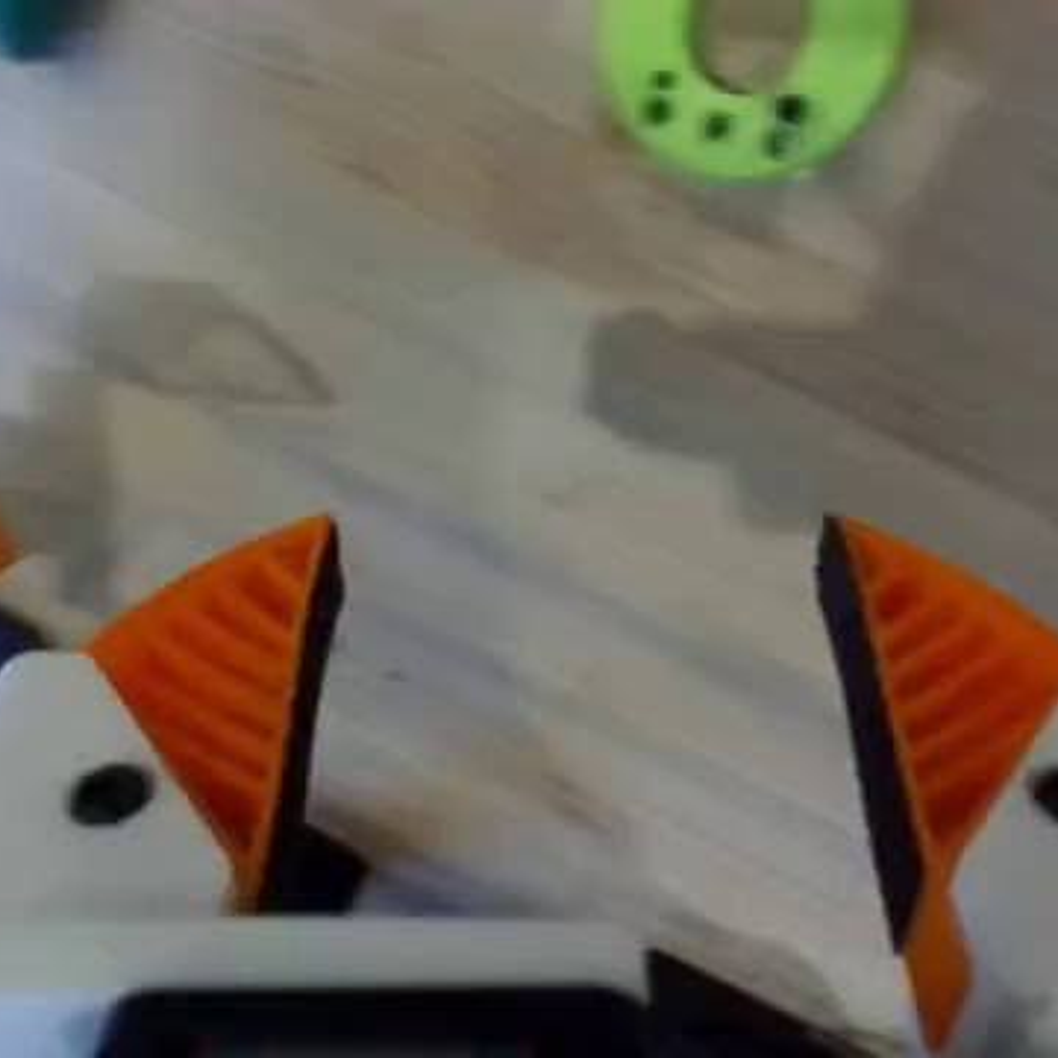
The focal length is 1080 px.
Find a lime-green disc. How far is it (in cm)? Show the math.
Position in the image: (724, 133)
Endpoints: (606, 89), (889, 89)
Size in the image = 889 - 606 = 283 px
Actual size ≈ 8.2 cm
Distance = focal length × actual size / size in the image = 1080 × 8.2 / 283 = 31.3 cm
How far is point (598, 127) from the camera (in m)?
0.349
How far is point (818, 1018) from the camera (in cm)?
46.3
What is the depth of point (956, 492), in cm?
36.5
